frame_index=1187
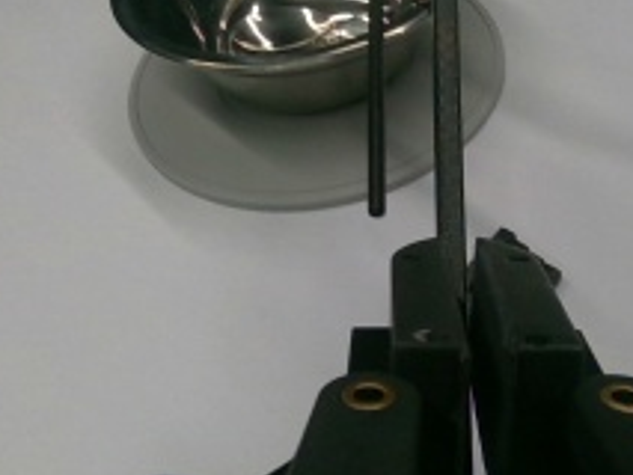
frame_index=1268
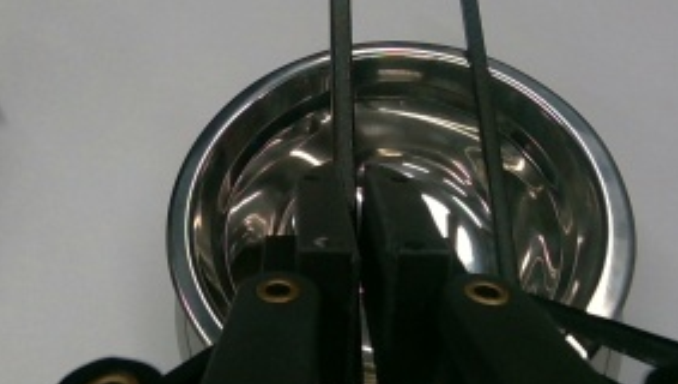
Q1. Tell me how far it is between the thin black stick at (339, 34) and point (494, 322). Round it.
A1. roughly 8 cm

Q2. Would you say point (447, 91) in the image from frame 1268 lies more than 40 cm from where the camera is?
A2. No

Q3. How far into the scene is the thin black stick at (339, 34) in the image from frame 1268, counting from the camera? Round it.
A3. That's 13 cm.

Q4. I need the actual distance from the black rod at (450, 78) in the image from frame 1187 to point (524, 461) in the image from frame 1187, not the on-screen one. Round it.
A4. Straight line: 8 cm.

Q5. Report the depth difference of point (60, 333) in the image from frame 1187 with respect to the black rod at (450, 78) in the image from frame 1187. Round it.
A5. It's 10 cm farther away.

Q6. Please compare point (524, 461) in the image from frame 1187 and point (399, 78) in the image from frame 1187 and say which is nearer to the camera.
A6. Closer: point (524, 461) in the image from frame 1187

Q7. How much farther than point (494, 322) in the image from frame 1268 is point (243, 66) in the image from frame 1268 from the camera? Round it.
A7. I'd say 21 cm.

